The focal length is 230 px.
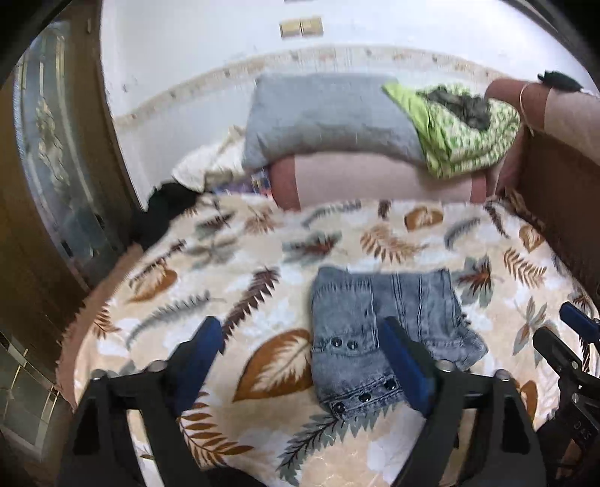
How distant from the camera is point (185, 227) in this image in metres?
0.71

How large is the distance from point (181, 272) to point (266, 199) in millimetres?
392

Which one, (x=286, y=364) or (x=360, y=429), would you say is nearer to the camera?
(x=360, y=429)

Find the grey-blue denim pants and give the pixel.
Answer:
(378, 337)

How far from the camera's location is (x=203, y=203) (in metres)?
0.79

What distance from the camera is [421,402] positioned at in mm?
61

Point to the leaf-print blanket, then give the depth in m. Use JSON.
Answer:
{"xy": [232, 284], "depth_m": 0.472}

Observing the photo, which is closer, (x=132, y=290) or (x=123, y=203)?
(x=132, y=290)

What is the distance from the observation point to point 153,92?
2.501 feet

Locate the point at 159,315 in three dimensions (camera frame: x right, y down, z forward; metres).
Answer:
(-0.300, 0.125, 0.417)

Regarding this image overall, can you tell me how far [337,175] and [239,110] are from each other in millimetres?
557

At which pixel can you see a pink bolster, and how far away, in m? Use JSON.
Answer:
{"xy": [378, 180], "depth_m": 0.680}

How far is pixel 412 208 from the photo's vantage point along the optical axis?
64.6 centimetres

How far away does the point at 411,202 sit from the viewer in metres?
0.68

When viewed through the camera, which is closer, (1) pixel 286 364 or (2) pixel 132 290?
(1) pixel 286 364

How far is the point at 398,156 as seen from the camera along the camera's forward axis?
0.63 meters

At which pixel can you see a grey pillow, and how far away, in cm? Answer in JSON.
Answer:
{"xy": [322, 115], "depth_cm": 61.7}

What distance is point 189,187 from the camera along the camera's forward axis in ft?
2.48

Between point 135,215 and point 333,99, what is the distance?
81.8cm

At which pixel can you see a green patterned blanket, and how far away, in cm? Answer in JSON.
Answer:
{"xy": [465, 130], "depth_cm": 47.3}

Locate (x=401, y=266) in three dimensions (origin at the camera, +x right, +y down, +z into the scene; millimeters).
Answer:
(217, 19, 454)

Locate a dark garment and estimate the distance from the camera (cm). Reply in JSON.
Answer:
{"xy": [165, 213], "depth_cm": 71.5}

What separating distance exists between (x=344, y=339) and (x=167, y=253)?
1.855ft
